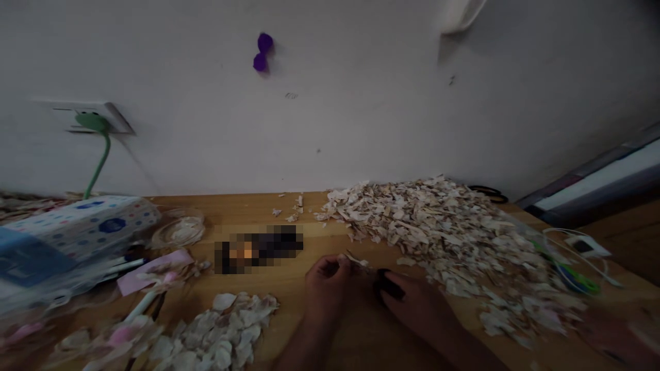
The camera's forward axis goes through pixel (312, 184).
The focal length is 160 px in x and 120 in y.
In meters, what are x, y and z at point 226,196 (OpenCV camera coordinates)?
(-0.261, 0.047, 0.494)

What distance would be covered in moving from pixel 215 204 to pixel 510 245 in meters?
0.745

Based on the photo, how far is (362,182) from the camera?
0.510 metres

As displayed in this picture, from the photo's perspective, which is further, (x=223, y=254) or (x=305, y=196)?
(x=305, y=196)

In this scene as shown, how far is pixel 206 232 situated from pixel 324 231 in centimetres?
27.9

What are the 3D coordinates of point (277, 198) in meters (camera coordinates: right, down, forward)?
(-0.109, 0.053, 0.502)

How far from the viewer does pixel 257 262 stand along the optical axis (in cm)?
34.6

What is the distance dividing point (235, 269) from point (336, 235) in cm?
23.5

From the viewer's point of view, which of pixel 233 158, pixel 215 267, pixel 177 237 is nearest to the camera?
pixel 215 267

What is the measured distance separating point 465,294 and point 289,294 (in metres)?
0.318

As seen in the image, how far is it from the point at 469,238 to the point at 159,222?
0.715 meters

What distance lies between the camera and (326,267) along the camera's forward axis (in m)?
0.290

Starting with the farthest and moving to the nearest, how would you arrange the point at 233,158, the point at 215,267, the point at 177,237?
the point at 233,158
the point at 177,237
the point at 215,267

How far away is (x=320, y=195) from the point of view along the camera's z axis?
0.525 m

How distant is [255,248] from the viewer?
343 mm

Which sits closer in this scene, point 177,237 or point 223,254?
point 223,254

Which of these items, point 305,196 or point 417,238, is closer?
point 417,238

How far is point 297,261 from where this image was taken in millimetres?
347

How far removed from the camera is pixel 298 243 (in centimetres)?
36.4

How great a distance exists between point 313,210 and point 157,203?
1.424ft

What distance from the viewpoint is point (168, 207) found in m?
0.435

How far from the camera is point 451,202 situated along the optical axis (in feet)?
1.478

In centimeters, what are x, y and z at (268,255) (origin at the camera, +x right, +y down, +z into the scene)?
(-9.4, 19.7, 34.8)
